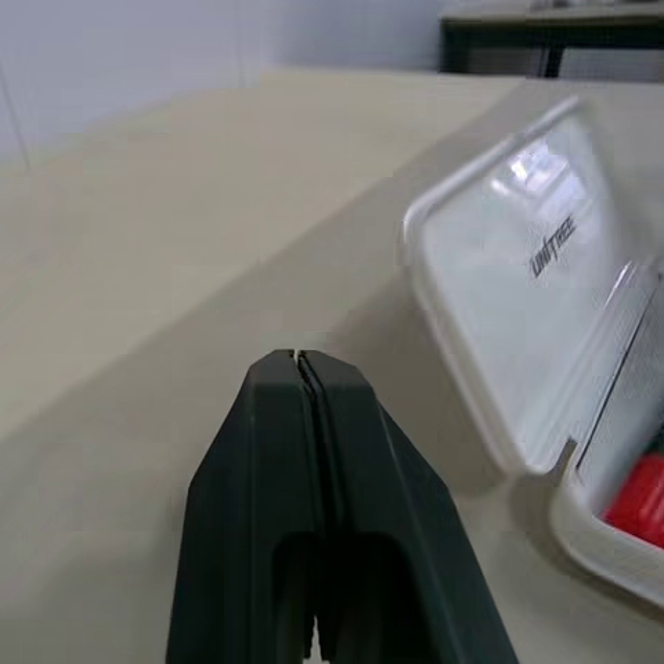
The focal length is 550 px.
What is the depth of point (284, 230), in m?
0.38
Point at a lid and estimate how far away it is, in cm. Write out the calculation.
Pixel: (529, 259)
Endpoints: (480, 157), (597, 412)
Apparent span = √((597 − 480)² + (412 − 157)²) = 281 px
Real span ≈ 10.1 cm
Depth = focal length × real span / apparent span = 550 × 10.1 / 281 = 19.8 cm
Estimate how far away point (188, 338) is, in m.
0.27
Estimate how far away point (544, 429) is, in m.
0.18
